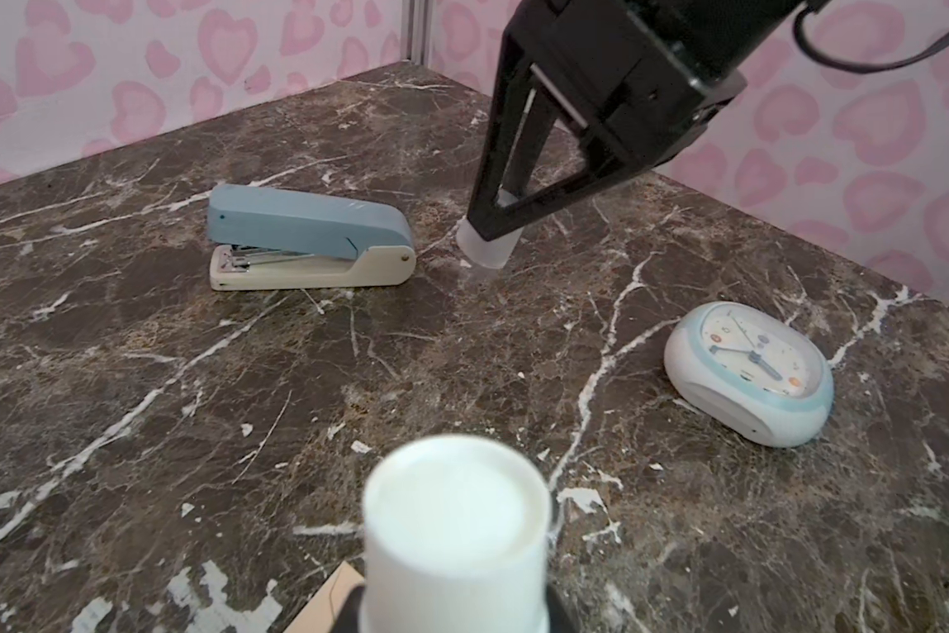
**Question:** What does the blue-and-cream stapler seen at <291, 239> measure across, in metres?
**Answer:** 0.066

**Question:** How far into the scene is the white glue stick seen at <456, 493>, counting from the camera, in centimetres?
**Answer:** 6.7

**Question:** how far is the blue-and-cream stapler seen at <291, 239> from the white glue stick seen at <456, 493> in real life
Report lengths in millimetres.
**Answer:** 351

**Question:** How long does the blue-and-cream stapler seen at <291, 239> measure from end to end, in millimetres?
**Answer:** 141

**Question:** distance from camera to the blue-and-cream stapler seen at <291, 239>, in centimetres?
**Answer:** 39.4

